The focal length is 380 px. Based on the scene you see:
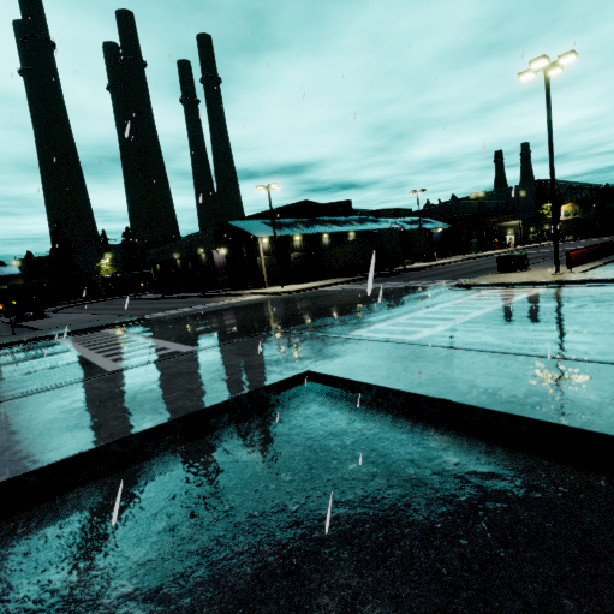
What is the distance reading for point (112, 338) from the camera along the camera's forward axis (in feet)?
65.1

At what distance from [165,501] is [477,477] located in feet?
12.5

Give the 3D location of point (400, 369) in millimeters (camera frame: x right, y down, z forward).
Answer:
(1795, 1197, 7219)

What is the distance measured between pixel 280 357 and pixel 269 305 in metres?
16.0

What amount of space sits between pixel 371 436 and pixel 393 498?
4.96 feet

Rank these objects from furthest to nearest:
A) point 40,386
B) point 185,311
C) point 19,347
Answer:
point 185,311
point 19,347
point 40,386

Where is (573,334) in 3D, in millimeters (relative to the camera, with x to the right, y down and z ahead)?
(6351, 665, 8764)

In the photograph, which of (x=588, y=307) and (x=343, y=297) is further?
(x=343, y=297)

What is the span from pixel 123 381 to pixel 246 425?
4.22 m

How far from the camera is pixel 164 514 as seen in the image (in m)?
4.61

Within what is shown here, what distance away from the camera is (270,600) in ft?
10.4

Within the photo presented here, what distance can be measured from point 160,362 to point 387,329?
6903 millimetres

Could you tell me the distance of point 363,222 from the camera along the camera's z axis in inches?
2112

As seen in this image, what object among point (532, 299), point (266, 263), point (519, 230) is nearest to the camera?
point (532, 299)

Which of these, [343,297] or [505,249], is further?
[505,249]

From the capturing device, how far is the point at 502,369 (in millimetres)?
6390

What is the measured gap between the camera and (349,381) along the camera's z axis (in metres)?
7.14

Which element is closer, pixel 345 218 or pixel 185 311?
pixel 185 311

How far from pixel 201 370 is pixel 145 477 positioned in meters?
3.93

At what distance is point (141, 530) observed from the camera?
439 cm

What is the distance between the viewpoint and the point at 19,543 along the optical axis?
4.41m

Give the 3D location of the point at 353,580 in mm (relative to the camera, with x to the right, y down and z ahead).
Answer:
(401, 2321, 3222)

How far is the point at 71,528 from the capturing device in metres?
4.56
